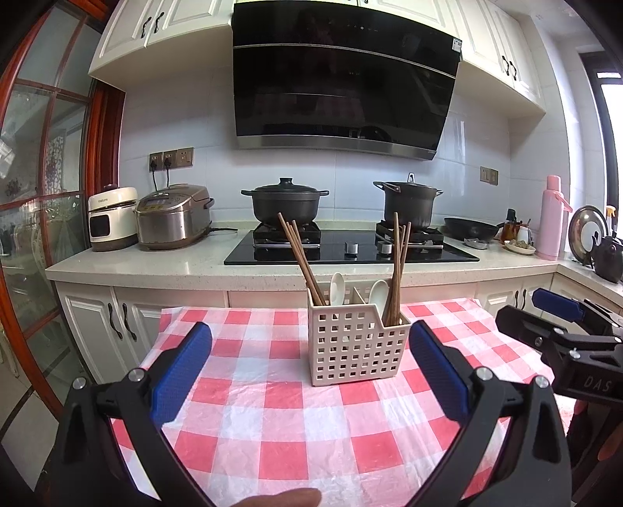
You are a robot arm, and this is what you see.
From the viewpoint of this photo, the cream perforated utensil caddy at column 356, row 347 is 32.1 cm away.
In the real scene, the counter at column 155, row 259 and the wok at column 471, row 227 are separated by 125.7 cm, point to point.
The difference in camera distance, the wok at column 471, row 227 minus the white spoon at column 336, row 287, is 55.4 cm.
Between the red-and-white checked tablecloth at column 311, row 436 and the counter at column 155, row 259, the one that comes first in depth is the red-and-white checked tablecloth.
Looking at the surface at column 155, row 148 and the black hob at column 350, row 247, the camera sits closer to the black hob at column 350, row 247.
